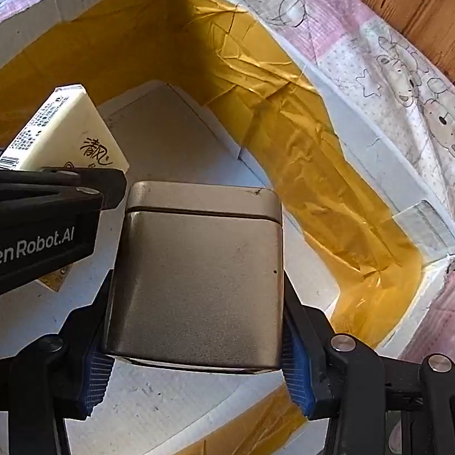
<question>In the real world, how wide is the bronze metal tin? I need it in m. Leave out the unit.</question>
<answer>0.044</answer>
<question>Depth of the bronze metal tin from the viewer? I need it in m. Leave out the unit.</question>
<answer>0.083</answer>
